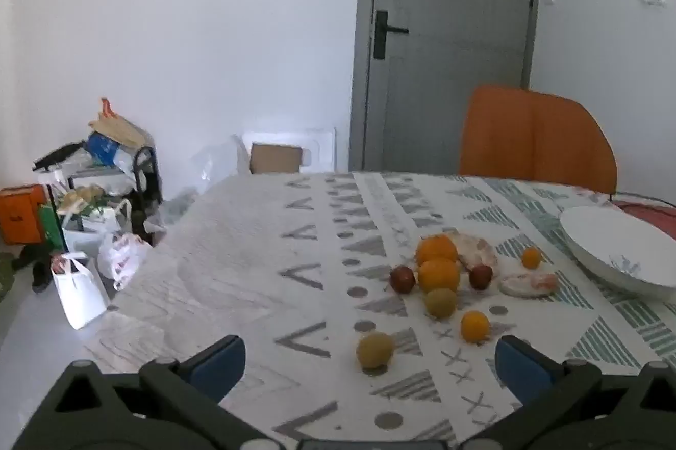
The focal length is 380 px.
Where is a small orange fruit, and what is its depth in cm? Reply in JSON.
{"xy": [473, 323], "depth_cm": 29.6}
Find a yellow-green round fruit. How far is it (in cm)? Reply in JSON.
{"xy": [440, 302], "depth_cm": 32.1}
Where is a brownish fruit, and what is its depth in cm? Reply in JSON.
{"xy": [402, 279], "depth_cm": 34.8}
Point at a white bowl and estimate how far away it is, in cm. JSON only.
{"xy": [621, 247], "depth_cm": 45.2}
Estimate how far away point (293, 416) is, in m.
0.226
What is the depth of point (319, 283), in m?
0.359
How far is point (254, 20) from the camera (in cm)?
146.2
